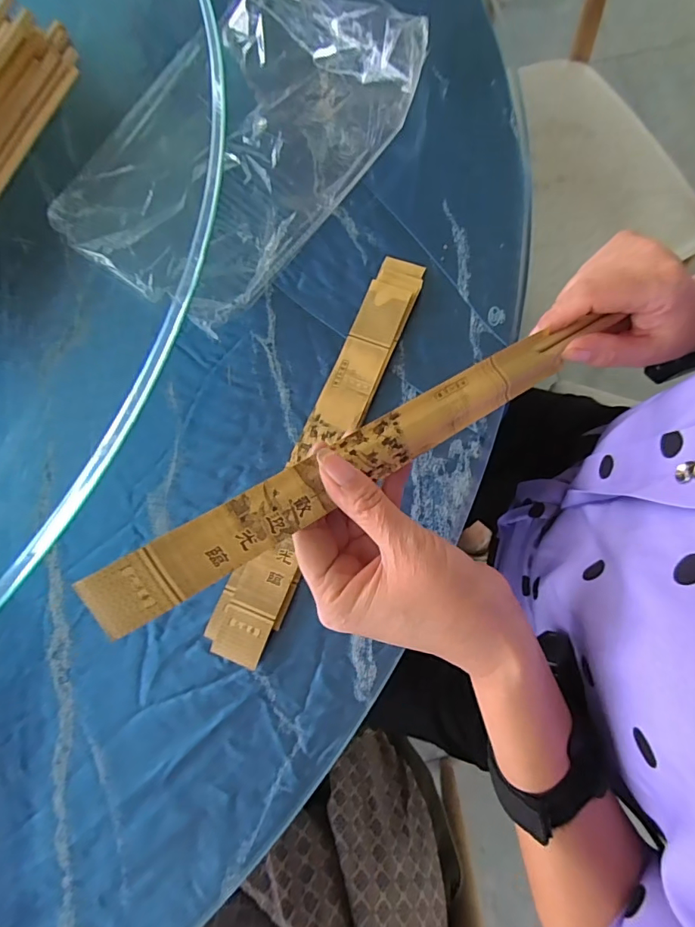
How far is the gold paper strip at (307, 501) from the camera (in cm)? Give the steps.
Endpoints: (94, 620), (617, 317)
Physical size ≈ 30.3 cm
Size in the image = √((617 − 94)² + (620 − 317)²) = 604 px
Focal length ≈ 470 px
Depth = focal length × physical size / size in the image = 470 × 30.3 / 604 = 23.6 cm
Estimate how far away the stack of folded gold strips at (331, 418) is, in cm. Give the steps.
Endpoints: (416, 266), (226, 660)
Physical size ≈ 29.1 cm
Size in the image = √((416 − 226)² + (660 − 266)²) = 437 px
Depth = focal length × physical size / size in the image = 470 × 29.1 / 437 = 31.3 cm
